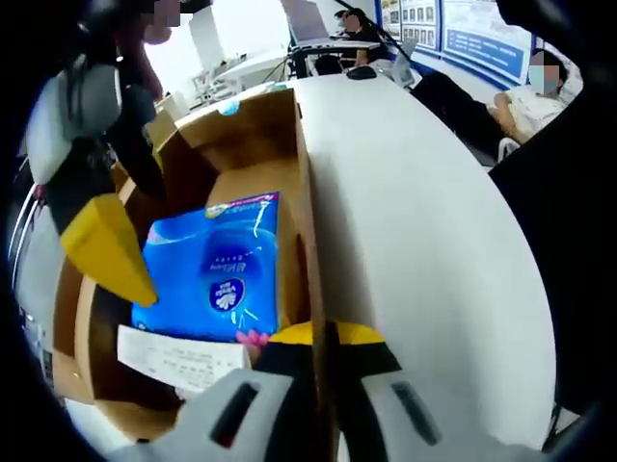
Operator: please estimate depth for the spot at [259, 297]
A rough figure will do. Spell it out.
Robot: Ninety-four millimetres.
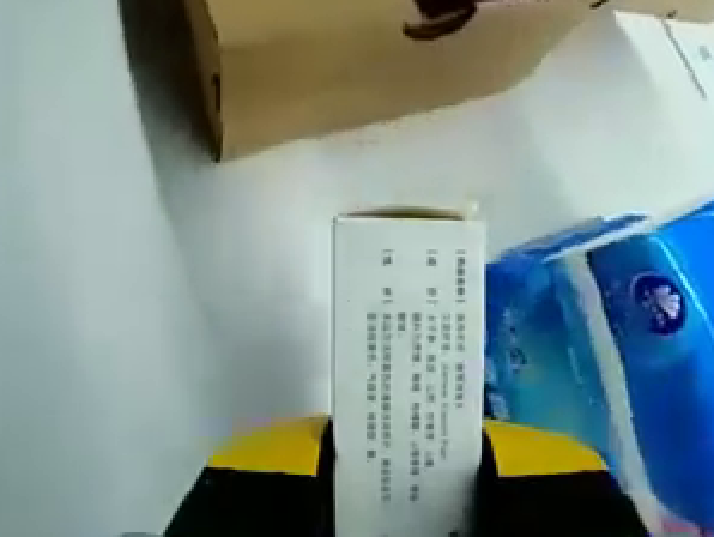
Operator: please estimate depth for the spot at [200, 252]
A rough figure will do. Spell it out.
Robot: Two hundred eleven millimetres.
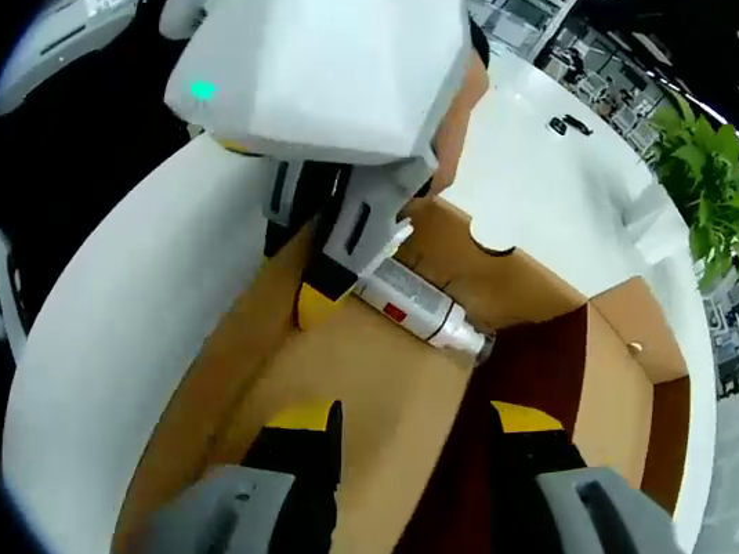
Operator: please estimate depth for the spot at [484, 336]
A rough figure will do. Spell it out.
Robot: One hundred ninety-five millimetres.
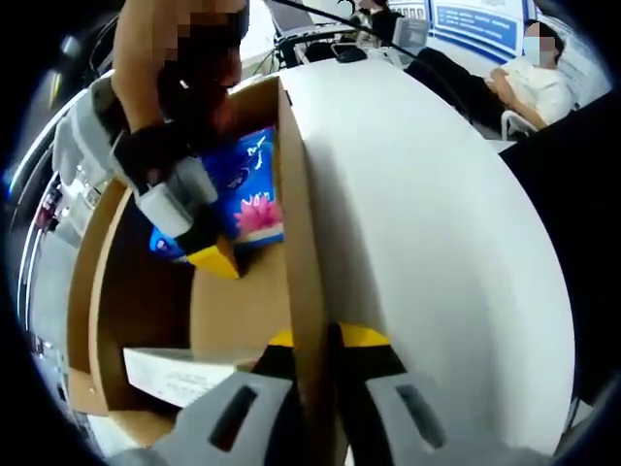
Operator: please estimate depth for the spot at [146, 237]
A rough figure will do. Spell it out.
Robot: One hundred thirty-seven millimetres.
